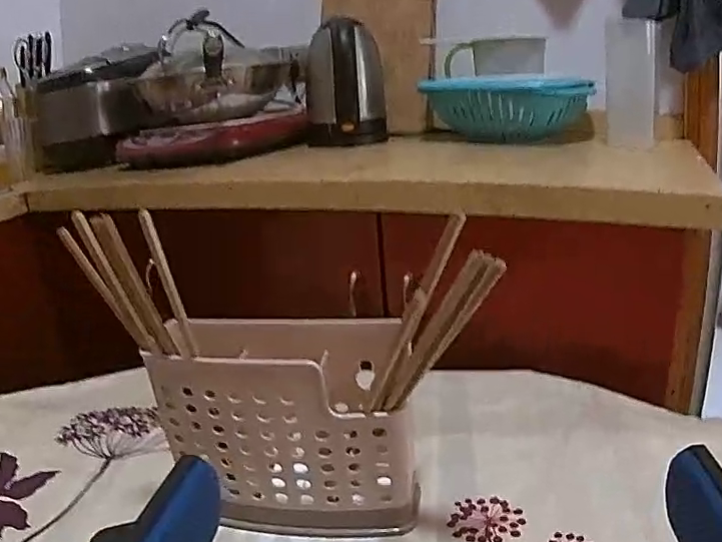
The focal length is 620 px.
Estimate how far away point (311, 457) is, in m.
0.40
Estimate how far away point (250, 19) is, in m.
1.29
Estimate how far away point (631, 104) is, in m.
0.91
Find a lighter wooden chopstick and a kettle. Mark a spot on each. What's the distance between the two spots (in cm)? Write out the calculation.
Lighter wooden chopstick: pixel (142, 342), depth: about 38.3 cm
Kettle: pixel (342, 57), depth: about 97.1 cm
Gap in the image plane: about 43.4 cm
Depth gap = 97.1 - 38.3 = 58.8 cm
Straight-line distance = sqrt(gap in the image plane^2 + depth gap^2) = sqrt(43.4^2 + 58.8^2) = 73.1 cm
